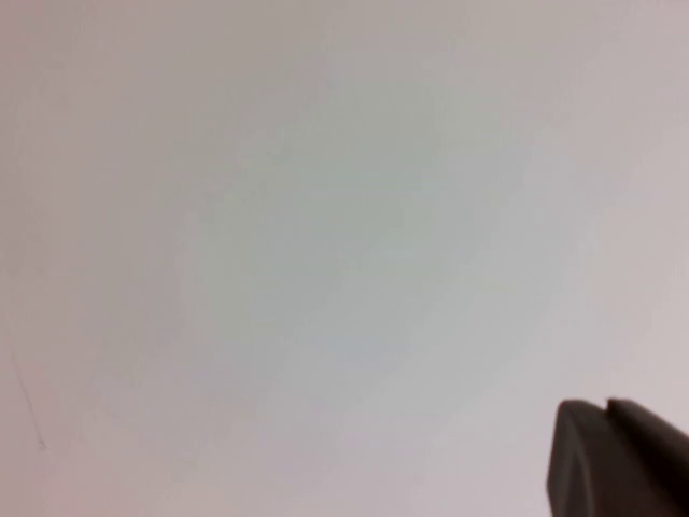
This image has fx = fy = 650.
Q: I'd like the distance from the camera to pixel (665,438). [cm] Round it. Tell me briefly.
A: The estimated depth of pixel (665,438) from the camera is 10 centimetres.
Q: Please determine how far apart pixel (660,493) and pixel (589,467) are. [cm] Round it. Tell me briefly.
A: The vector from pixel (660,493) to pixel (589,467) has a length of 1 centimetre.
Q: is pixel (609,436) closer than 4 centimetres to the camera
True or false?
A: False.
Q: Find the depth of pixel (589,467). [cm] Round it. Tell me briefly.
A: From where the picture was taken, pixel (589,467) is about 9 centimetres away.
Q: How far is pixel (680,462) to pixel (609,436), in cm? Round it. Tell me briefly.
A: Between pixel (680,462) and pixel (609,436), the distance is 1 centimetre.
